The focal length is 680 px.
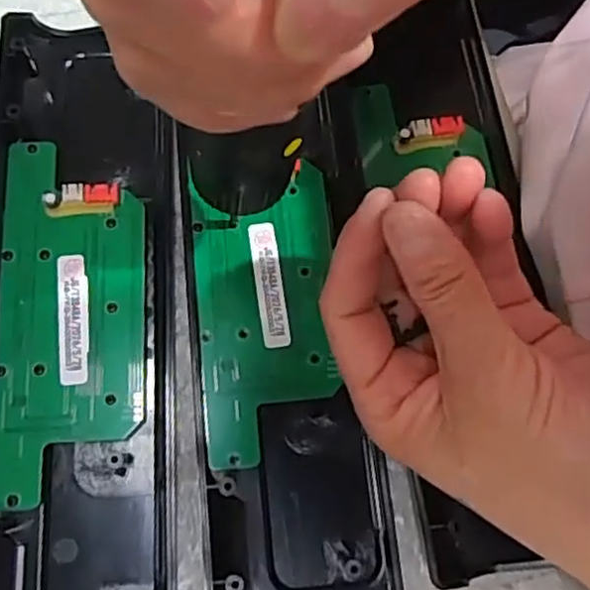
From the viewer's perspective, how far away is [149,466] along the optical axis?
0.255 metres

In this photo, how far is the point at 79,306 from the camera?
0.255 metres

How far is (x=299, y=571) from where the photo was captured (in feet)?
0.826

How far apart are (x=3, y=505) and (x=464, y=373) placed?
165 mm

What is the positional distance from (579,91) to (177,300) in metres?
0.184

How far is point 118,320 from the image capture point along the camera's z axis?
0.843 ft

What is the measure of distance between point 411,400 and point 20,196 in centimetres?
16.9

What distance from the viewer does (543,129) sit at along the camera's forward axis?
280 mm

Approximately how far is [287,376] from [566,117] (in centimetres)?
15.3

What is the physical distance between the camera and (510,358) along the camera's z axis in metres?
0.183

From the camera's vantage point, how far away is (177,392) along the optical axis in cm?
26.6

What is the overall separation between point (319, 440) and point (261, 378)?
33 millimetres

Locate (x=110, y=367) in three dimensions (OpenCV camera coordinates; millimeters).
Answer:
(-69, 26, 253)

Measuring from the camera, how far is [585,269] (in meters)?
0.235

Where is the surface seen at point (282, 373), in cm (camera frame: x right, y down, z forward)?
(-0.5, 2.8, 25.8)

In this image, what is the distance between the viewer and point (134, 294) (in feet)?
0.857

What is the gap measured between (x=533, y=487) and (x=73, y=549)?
0.512 ft

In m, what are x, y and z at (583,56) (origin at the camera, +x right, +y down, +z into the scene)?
(0.121, -0.101, 0.286)
